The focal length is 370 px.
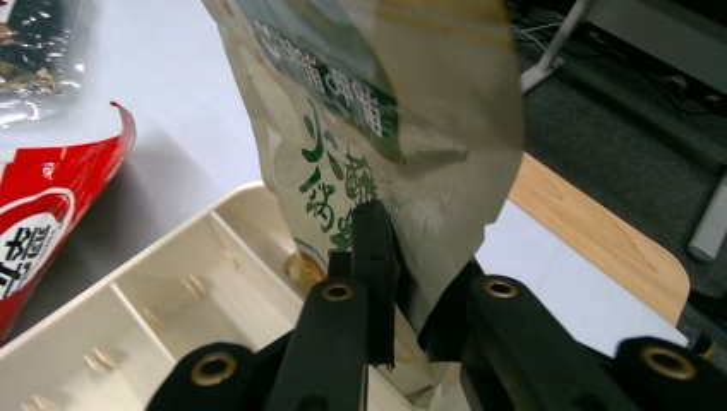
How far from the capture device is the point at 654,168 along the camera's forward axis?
1.304m

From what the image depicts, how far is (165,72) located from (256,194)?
0.587 ft

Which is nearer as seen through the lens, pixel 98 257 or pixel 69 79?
pixel 98 257

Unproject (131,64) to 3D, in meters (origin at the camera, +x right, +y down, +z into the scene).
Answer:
(-0.186, -0.113, 0.296)

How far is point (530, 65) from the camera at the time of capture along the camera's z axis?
1527mm

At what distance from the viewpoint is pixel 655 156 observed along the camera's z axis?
4.391 feet

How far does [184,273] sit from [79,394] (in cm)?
6.8

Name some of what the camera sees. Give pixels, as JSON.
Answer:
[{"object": "tan packet", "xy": [386, 112]}]

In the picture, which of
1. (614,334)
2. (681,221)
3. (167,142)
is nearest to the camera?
(614,334)

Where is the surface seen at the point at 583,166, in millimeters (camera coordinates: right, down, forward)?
(751, -131, 1261)

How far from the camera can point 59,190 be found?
8.71 inches

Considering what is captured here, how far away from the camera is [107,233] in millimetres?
219

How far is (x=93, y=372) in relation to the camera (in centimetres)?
17.2

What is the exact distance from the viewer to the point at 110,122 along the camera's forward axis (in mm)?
262

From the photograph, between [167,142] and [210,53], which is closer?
[167,142]

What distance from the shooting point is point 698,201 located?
1251mm

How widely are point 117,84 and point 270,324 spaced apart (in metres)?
0.223

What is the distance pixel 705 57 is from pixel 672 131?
1.141 feet
